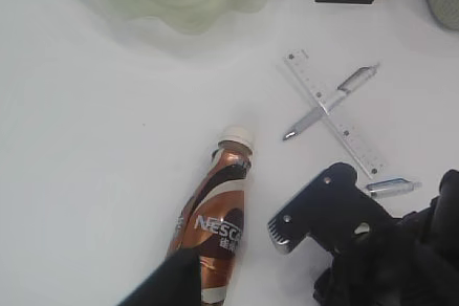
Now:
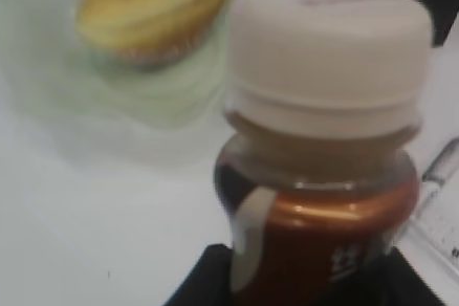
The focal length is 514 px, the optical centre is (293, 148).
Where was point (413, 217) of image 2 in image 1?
[326, 110]
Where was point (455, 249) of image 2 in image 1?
[346, 131]
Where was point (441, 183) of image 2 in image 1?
[348, 93]
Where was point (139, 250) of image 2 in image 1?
[162, 105]
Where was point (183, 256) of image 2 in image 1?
[188, 112]
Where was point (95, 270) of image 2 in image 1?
[136, 113]
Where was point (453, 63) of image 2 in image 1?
[374, 15]
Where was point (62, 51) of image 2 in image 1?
out of view
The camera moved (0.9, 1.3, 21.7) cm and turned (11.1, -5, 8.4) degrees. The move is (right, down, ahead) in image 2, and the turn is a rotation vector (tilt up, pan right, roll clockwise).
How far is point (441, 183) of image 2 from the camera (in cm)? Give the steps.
Match in image 1: (348, 93)
Lens distortion: small
Corrected for the turn = (348, 93) rotated by (-11.1, 5, -8.4) degrees = (392, 182)
Parallax in x = 392 − 441 = -49 px
Pixels from centre = 392 − 293 = 99 px
Depth = (focal length × move right − pixels from centre × move ahead) ÷ parallax = (514 × 0.9 − 99 × 21.7) ÷ (-49) = (462.6 − 2148.3) ÷ (-49) = -1685.7 ÷ (-49) = 34.4 cm
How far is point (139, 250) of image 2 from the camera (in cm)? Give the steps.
Match in image 1: (162, 105)
Lens distortion: small
Corrected for the turn = (162, 105) rotated by (-11.1, 5, -8.4) degrees = (211, 221)
Parallax in x = 211 − 139 = 72 px
Pixels from centre = 211 − 293 = -82 px
Depth = (focal length × move right − pixels from centre × move ahead) ÷ parallax = (514 × 0.9 − (-82) × 21.7) ÷ 72 = (462.6 − (-1779.4)) ÷ 72 = 2242 ÷ 72 = 31.1 cm
